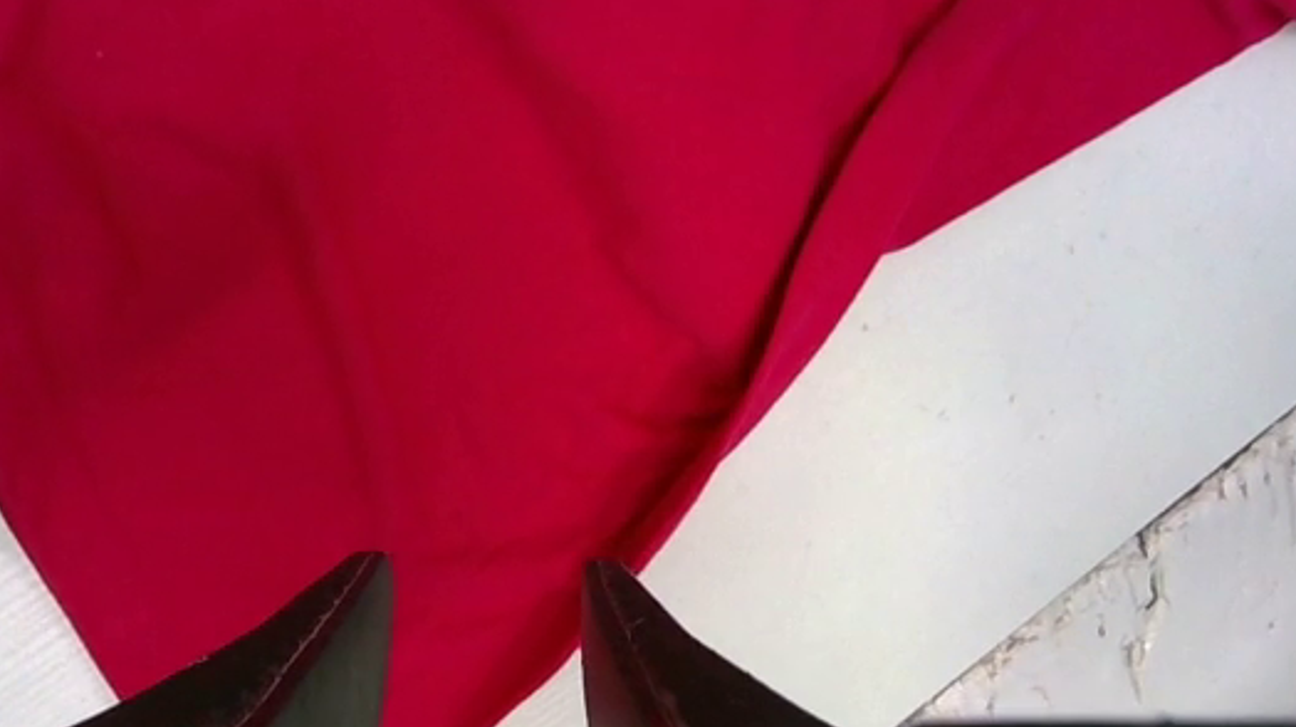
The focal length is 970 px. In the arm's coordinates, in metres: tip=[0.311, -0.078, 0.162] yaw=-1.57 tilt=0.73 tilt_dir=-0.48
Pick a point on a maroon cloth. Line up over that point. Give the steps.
Maroon cloth: pixel (315, 211)
Going straight down, the gripper lands at: (313, 414)
Offset right in the image ~ 0.003 m
Offset up in the image ~ 0.056 m
Image right, in the arm's axes = (cos(yaw), sin(yaw)) = (cos(-1.57), sin(-1.57)) = (0.001, -1.000)
Image up, in the arm's axes = (-sin(yaw), cos(yaw)) = (1.000, 0.001)
Move = offset right * image right + offset up * image up = 0.003 * (0.001, -1.000) + 0.056 * (1.000, 0.001) = (0.056, -0.003) m
New position = tip + move = (0.311, -0.078) + (0.056, -0.003) = (0.367, -0.081) m
Length of the move = sqrt(0.056**2 + (-0.003)**2) = 0.056 m
Lined up before the move (within 0.02 m)? 0.056 >= 0.02, so no
